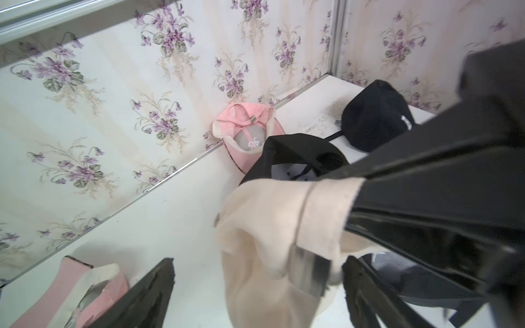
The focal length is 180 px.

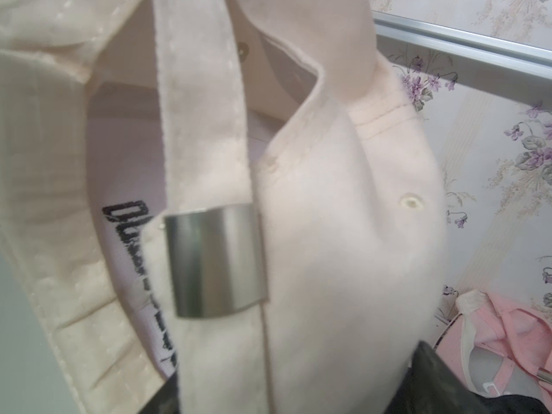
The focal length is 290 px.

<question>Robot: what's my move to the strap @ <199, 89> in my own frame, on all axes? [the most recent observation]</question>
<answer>27 millimetres to the left, 77 millimetres up, 11 millimetres forward</answer>
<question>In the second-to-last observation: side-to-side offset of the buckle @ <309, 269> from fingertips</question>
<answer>22 millimetres to the right</answer>
